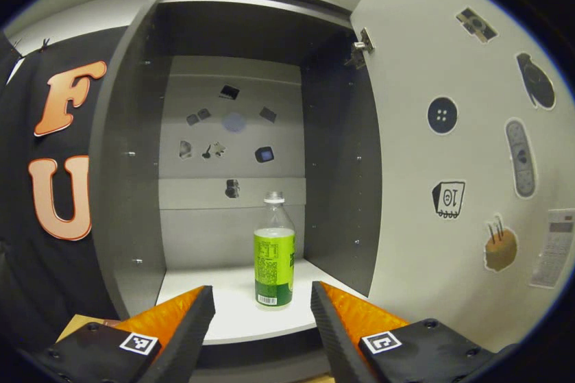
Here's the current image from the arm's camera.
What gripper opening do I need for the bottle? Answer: 5.8 centimeters
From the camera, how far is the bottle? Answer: 30.3 centimeters
